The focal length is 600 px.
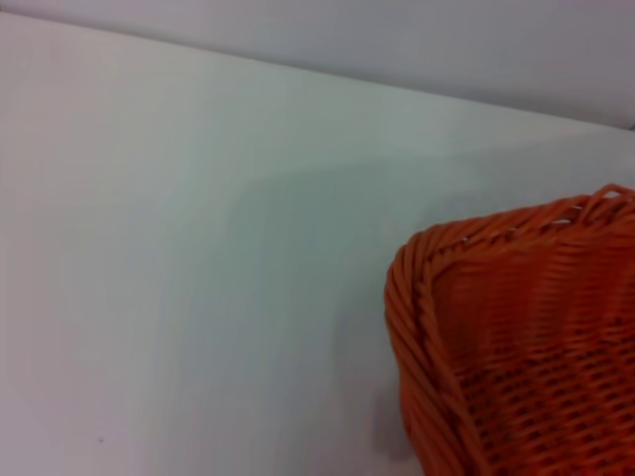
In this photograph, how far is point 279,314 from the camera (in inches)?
10.89

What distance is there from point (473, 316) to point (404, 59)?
0.507ft

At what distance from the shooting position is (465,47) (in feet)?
1.12

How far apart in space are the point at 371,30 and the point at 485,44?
0.07m

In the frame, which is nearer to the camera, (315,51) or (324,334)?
(324,334)

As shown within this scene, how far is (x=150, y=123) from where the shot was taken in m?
0.32

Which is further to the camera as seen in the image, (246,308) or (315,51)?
(315,51)

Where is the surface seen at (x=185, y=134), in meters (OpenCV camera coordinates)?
(-0.066, -0.056, 0.316)

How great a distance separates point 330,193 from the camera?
317 millimetres

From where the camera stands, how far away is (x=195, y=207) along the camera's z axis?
0.30 m

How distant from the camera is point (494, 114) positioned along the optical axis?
375 millimetres

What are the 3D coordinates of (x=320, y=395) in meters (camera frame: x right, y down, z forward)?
(0.004, 0.067, 0.263)

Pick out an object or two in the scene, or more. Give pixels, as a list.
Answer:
- orange basket (516, 338)

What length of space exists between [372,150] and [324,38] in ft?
0.22

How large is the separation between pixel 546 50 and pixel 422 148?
87mm

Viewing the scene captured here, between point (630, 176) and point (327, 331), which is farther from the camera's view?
point (630, 176)

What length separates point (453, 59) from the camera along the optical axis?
349 mm

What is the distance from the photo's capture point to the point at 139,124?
314 millimetres
